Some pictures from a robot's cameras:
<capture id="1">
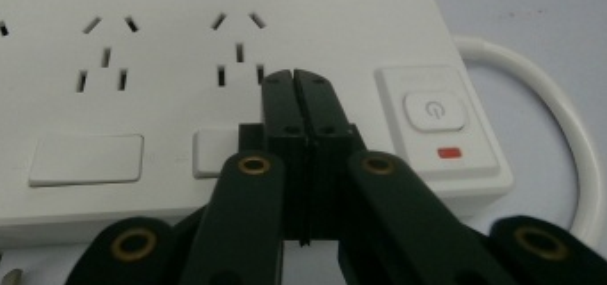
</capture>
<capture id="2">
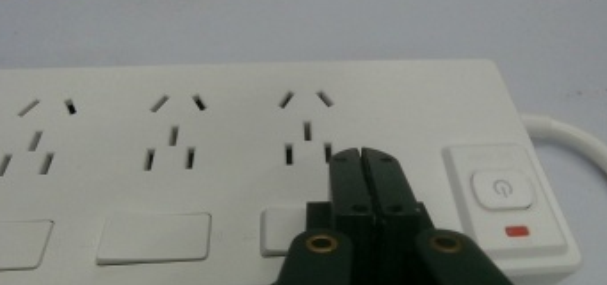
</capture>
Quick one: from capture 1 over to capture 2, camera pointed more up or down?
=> up
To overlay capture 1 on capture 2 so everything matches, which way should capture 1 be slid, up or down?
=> down
